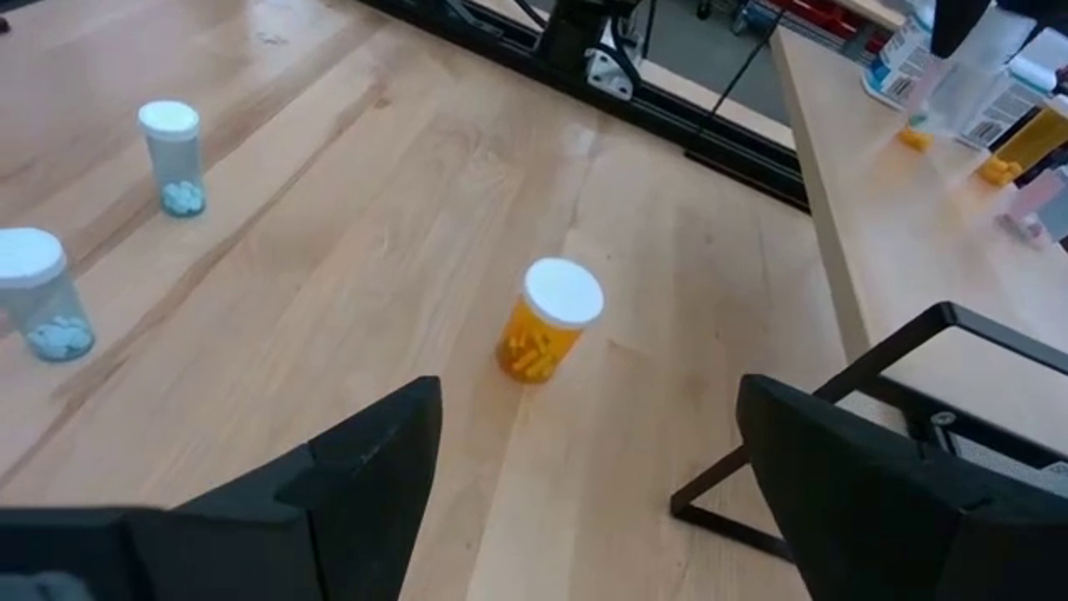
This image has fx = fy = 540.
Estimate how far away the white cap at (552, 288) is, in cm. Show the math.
Actual size ≈ 4.3 cm
Edges: (526, 275), (600, 312)
Size in pixels = √((600 − 526)² + (312 − 275)²) = 83 px
Depth = focal length × actual size / size in pixels = 540 × 4.3 / 83 = 28.0 cm
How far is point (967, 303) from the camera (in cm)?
25.7
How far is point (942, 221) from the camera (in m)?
0.312
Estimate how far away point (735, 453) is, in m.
0.257
